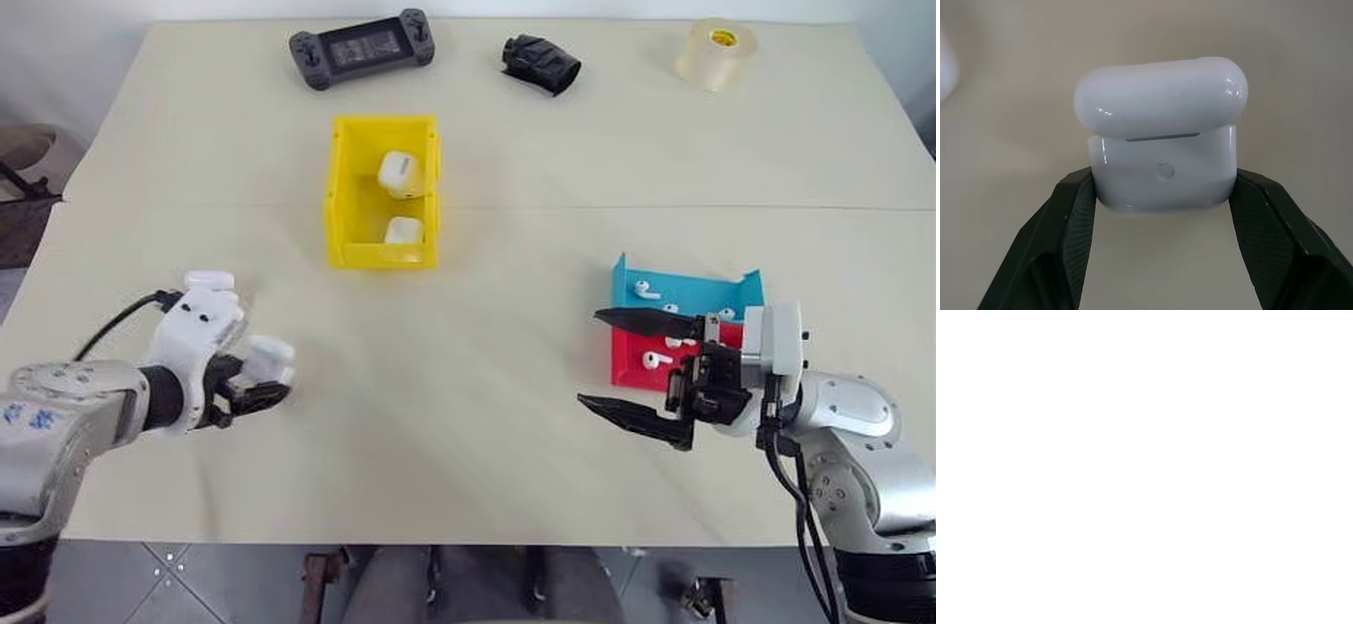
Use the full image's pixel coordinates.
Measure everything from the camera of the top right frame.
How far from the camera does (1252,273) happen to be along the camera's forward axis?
0.078 metres

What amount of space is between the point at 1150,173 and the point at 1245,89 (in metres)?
0.039

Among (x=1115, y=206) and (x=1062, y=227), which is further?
(x=1115, y=206)

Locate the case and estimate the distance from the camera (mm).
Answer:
[1162, 136], 79 mm

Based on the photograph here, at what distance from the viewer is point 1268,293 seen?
6.8 cm

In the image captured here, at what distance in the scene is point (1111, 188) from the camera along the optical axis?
8.7 centimetres

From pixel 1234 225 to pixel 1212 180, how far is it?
0.067ft

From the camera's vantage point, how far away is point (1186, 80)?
71mm

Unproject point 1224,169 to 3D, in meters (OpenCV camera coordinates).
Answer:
(0.025, 0.004, 0.083)

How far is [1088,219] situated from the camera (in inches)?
3.21

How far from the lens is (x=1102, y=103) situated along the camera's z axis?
7.2cm

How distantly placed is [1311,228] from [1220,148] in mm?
33

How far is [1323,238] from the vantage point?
60mm

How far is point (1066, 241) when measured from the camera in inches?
2.49

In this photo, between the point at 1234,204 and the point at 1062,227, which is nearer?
the point at 1062,227

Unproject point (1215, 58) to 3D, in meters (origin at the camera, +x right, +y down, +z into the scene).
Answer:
(0.021, -0.030, 0.077)
